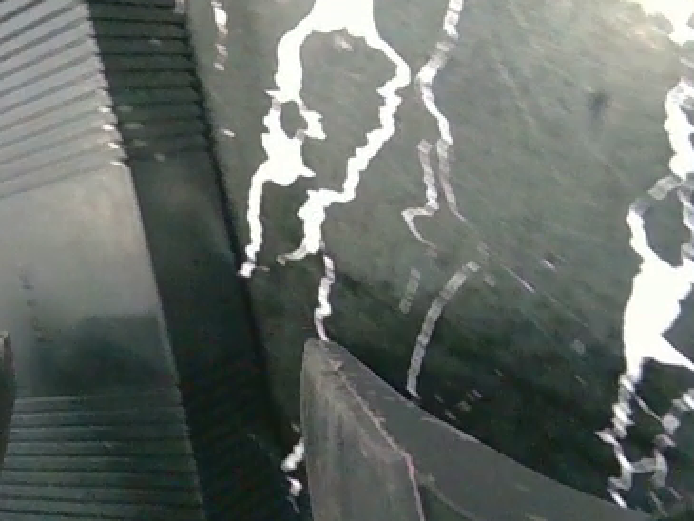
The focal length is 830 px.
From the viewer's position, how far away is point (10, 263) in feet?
0.498

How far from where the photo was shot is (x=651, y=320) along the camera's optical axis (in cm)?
12.9

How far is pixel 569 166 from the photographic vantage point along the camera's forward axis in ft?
0.427

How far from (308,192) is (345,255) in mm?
13

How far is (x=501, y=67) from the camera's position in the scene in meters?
0.132

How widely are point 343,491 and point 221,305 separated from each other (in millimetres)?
54

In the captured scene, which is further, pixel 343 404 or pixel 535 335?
pixel 535 335

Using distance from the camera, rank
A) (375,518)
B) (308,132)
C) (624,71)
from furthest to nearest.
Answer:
(308,132), (624,71), (375,518)

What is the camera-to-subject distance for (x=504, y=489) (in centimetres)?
8.3

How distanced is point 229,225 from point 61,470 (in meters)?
0.059

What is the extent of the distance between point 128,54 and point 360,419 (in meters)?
0.078

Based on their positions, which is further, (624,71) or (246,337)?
(246,337)

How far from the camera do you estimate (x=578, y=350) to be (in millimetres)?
134

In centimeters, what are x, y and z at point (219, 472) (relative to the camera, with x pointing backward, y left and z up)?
(-14.8, 2.3, -3.8)

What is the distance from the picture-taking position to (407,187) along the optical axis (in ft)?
0.465

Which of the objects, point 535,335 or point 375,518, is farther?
point 535,335

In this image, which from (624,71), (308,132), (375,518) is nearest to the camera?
(375,518)

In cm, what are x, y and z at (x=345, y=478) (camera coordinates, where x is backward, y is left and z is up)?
(-10.8, 0.1, -2.8)

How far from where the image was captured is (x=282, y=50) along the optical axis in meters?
0.147

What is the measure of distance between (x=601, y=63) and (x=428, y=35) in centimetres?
2.6

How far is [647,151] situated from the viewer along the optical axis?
12.5 cm

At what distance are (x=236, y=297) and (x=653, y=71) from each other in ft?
0.260

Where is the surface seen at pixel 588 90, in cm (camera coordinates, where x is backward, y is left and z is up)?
(-12.7, -3.4, 2.5)
